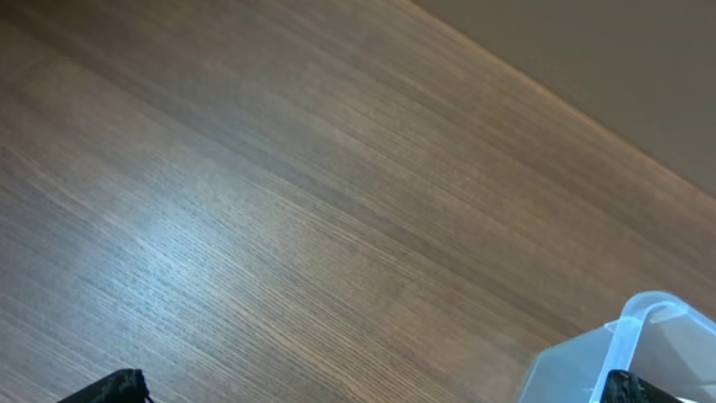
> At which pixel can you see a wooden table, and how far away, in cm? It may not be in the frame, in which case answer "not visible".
(274, 213), 40cm
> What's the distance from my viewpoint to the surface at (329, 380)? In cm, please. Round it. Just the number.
35
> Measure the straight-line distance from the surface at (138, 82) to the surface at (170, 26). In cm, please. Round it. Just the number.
7
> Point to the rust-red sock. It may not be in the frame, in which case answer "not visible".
not visible
